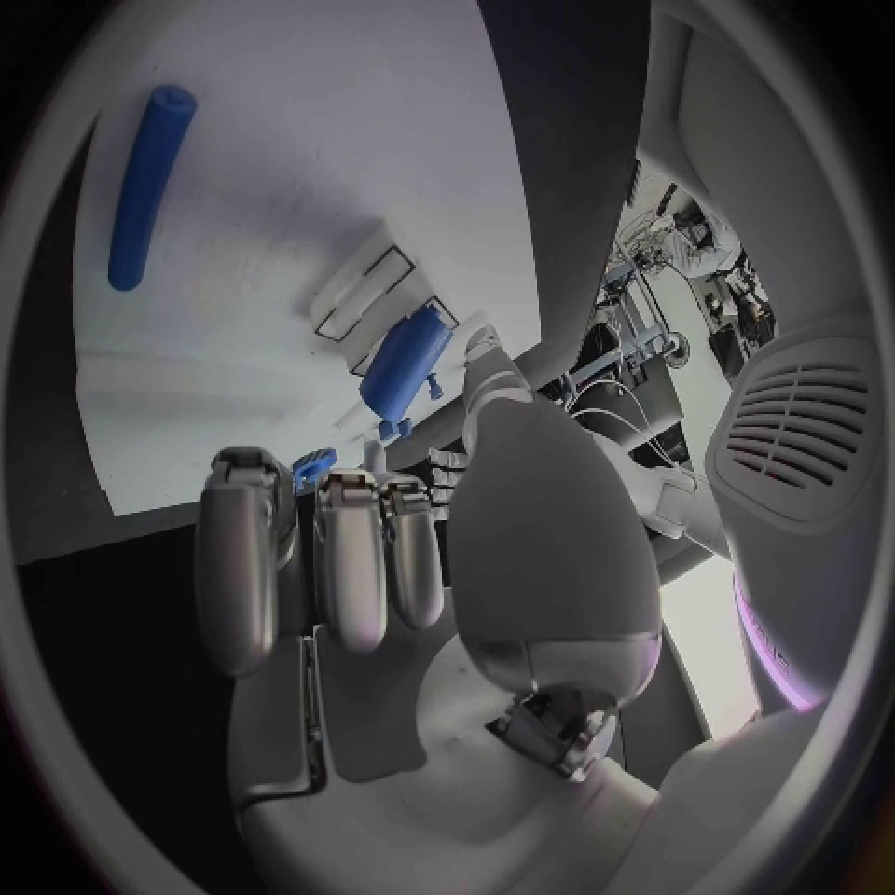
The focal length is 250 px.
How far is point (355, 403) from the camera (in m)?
0.236
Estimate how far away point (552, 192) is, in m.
0.110
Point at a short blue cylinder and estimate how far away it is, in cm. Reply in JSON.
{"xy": [411, 345], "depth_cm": 13.4}
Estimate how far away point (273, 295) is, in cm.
9.2
